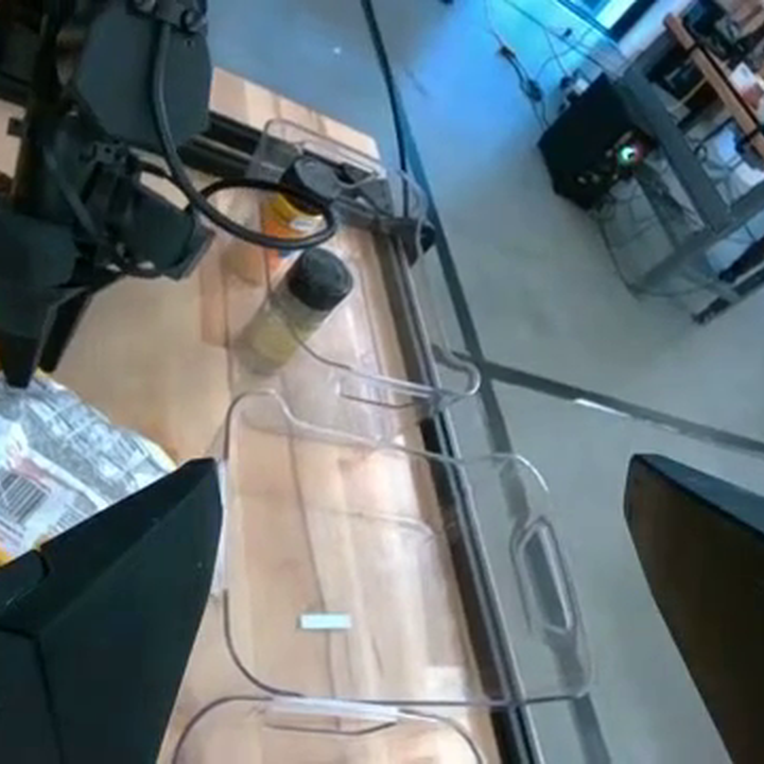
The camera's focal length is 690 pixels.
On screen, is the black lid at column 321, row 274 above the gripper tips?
Yes.
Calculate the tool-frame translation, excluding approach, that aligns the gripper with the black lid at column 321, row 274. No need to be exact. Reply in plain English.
Move the gripper 5 centimetres left and 5 centimetres down.
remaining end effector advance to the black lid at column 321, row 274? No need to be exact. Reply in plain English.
Around 39 centimetres to go.
